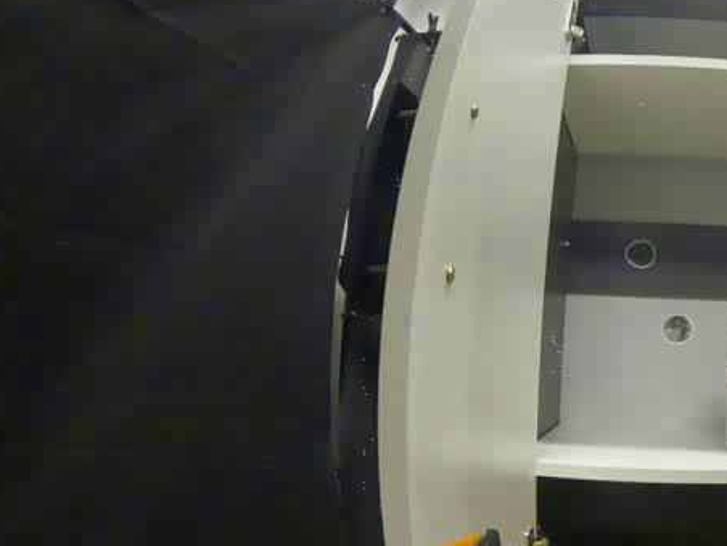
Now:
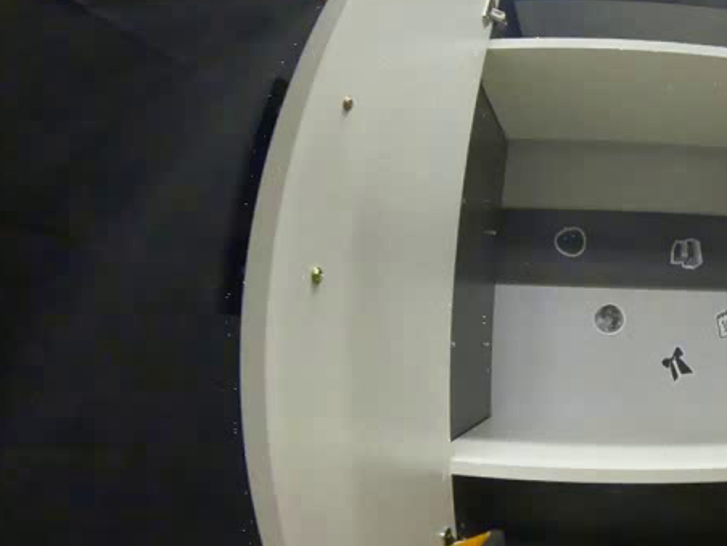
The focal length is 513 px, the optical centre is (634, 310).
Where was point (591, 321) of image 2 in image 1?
[659, 331]
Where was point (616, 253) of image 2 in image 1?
[684, 265]
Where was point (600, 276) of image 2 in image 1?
[669, 287]
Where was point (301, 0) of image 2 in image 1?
[362, 11]
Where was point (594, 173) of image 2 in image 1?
[664, 186]
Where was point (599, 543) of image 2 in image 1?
out of view
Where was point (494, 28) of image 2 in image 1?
[574, 43]
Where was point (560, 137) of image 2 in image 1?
[631, 151]
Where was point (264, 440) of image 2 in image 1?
[400, 434]
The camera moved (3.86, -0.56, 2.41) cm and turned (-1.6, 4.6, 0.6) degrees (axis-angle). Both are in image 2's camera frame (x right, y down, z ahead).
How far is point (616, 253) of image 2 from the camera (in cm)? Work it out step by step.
In image 1: (684, 265)
Lens distortion: too large to triangulate
Estimated depth ≈ 67.9 cm
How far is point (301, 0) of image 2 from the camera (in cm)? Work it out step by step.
In image 1: (362, 11)
Lens distortion: too large to triangulate
Estimated depth ≈ 76.3 cm
